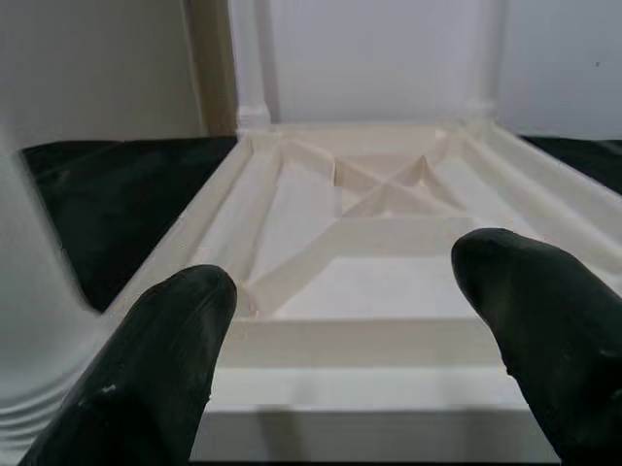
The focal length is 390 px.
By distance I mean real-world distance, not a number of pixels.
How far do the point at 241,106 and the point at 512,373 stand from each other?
51.3cm

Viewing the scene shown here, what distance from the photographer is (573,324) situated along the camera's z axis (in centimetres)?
6.3

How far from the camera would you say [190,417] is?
7.2 centimetres

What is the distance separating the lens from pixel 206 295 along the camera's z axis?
84 mm

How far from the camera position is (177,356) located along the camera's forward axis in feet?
0.227

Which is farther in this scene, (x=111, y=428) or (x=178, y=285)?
(x=178, y=285)

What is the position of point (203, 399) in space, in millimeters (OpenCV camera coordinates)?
(-21, 34, 78)

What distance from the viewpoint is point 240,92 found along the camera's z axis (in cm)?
53.5

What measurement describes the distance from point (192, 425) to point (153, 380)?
1.8cm

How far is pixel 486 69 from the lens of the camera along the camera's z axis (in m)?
0.482

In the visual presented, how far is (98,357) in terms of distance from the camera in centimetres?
6.5

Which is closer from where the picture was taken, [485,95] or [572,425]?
[572,425]

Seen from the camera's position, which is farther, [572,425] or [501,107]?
[501,107]

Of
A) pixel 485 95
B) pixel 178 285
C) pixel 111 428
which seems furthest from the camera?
pixel 485 95

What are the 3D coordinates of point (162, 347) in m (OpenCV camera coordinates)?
(-0.025, 0.020, 0.067)

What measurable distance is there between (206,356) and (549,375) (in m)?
0.064

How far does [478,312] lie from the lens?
0.320ft

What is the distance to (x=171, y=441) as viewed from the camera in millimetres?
66

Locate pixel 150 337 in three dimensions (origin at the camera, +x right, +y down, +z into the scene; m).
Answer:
(-0.027, 0.018, 0.066)

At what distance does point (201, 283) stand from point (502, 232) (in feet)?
0.231

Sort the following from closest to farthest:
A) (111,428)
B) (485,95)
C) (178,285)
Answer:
(111,428) → (178,285) → (485,95)

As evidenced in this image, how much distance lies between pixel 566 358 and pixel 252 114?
52.5cm
